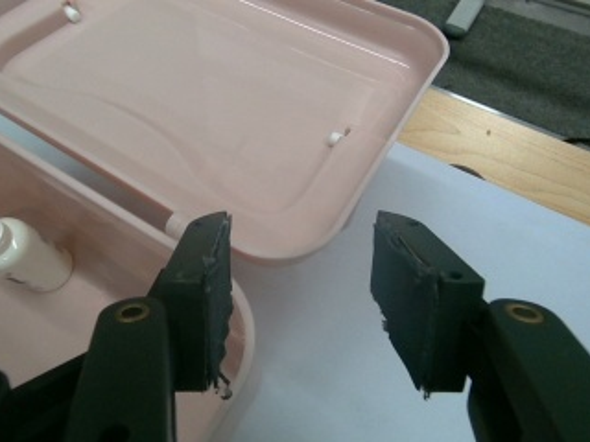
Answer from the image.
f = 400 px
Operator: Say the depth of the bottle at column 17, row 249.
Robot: 7.8 inches
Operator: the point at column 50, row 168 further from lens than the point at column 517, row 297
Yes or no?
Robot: no
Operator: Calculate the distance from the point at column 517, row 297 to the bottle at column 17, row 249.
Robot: 11.1 inches
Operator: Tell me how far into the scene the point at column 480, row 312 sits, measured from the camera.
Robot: 2.9 inches
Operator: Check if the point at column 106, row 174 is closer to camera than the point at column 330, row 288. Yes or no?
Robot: yes
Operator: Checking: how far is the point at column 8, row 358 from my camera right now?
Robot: 8.8 inches
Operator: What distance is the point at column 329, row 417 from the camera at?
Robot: 8.6 inches
